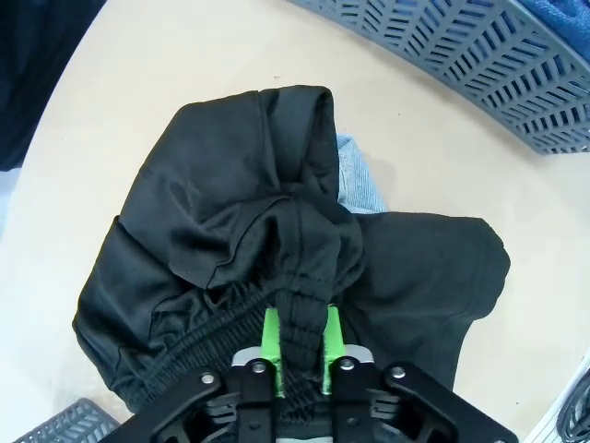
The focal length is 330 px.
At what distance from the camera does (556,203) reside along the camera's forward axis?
220mm

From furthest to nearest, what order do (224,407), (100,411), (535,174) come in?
(100,411)
(535,174)
(224,407)

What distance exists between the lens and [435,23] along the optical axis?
0.516 ft

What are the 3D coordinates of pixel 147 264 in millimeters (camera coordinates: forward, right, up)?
(172, -80, -23)

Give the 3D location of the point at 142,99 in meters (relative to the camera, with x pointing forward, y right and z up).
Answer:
(0.243, -0.124, 0.102)

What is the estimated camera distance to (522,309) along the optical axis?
0.227m

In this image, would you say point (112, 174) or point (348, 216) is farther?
point (112, 174)

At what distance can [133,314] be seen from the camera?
0.562 feet

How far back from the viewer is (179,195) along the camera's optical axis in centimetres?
15.6

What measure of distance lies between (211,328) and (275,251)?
0.050 metres

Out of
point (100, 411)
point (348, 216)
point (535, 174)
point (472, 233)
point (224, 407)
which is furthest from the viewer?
point (100, 411)

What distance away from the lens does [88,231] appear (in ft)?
0.837

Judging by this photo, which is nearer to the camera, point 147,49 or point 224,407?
point 224,407

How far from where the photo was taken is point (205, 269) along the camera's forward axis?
15.0 centimetres

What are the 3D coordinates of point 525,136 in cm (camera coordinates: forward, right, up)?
(20.8, 18.1, 6.7)

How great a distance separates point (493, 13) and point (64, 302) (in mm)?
393

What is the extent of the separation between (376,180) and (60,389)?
0.388 meters

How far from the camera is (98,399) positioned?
0.268m

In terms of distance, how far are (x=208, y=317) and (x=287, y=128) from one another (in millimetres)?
99

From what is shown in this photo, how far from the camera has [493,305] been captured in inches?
6.49

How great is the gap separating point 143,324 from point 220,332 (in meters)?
0.055

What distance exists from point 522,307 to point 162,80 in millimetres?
353
